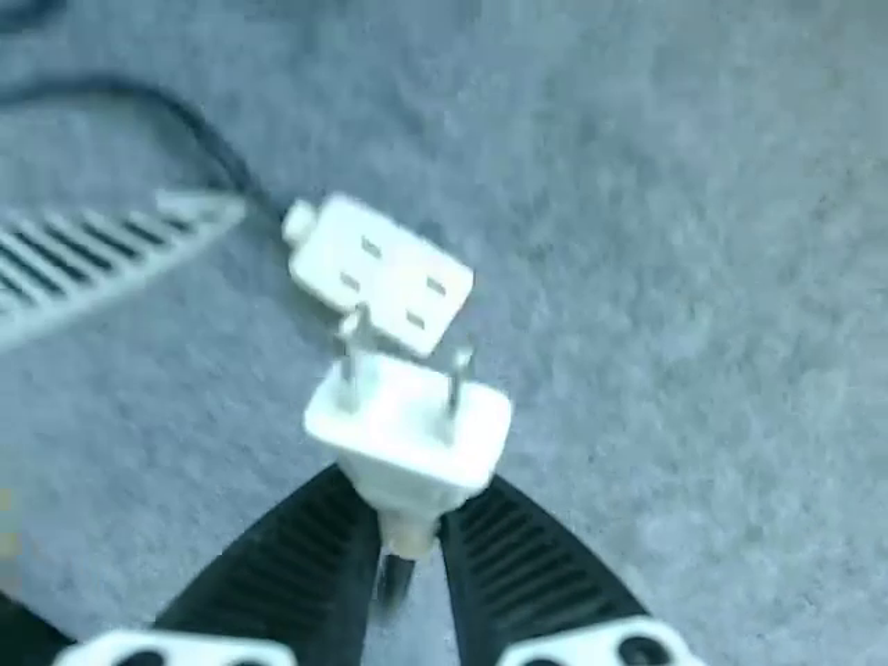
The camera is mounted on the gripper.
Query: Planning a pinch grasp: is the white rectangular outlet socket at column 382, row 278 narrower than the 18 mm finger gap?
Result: nope
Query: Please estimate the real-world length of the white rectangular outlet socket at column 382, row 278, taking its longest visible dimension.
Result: 60 mm
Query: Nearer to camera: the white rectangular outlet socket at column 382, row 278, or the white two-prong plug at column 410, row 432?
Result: the white two-prong plug
